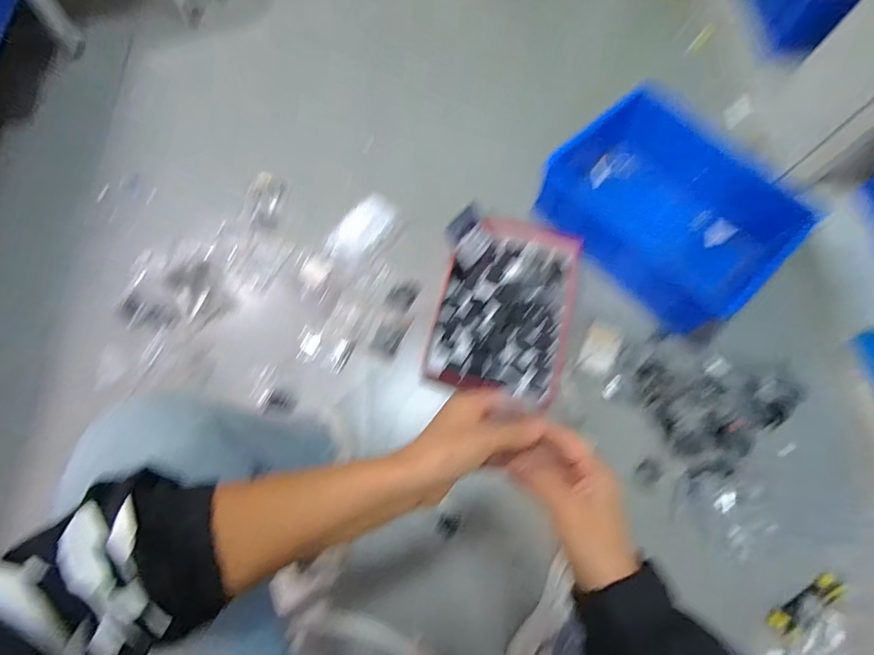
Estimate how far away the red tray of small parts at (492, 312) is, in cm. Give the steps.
Endpoints: (519, 220), (482, 387)
Real size ≈ 32.2 cm
Size in pixels = √((519 - 482)² + (387 - 220)²) = 171 px
Focal length ≈ 410 px
Distance = focal length · real size / size in pixels = 410 · 32.2 / 171 = 77.2 cm
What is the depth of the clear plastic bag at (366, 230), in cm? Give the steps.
Endpoints: (392, 203), (337, 262)
Real size ≈ 16.5 cm
Size in pixels = √((392 - 337)² + (262 - 203)²) = 81 px
Distance = focal length · real size / size in pixels = 410 · 16.5 / 81 = 83.5 cm
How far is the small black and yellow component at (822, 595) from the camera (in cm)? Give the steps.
Endpoints: (771, 629), (840, 579)
Real size ≈ 12.9 cm
Size in pixels = √((840 - 771)² + (629 - 579)²) = 85 px
Distance = focal length · real size / size in pixels = 410 · 12.9 / 85 = 62.2 cm
